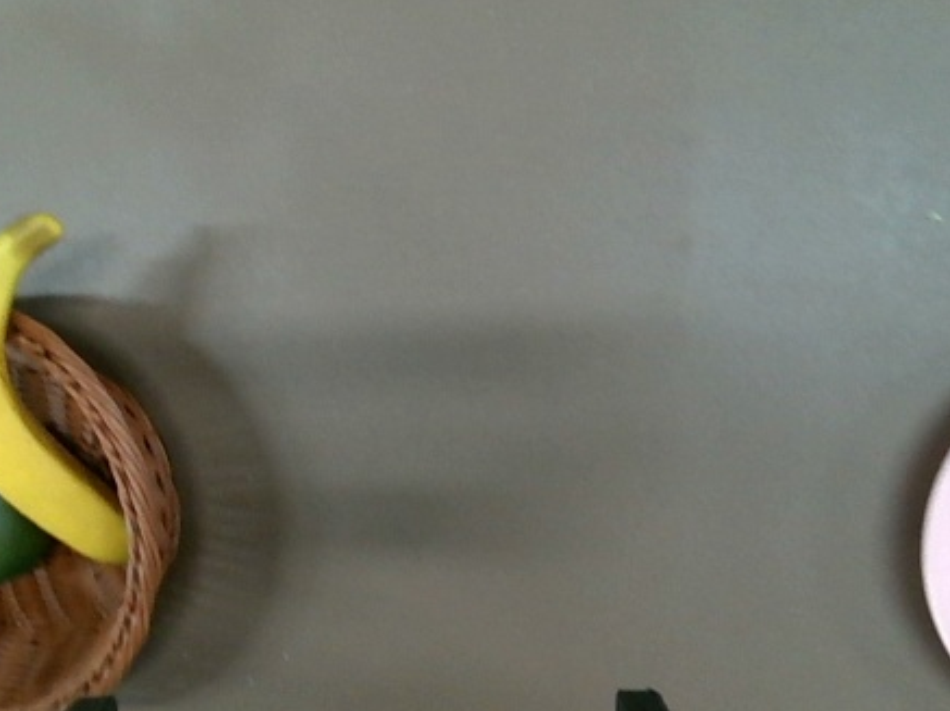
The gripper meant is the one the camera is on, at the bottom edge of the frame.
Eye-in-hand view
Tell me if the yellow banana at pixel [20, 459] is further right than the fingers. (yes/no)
No.

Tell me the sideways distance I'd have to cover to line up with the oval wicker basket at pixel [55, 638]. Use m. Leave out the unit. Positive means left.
+0.21

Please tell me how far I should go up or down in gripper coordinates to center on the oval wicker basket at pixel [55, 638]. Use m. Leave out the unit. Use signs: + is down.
+0.12

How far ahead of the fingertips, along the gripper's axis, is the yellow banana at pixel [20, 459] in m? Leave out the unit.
0.25

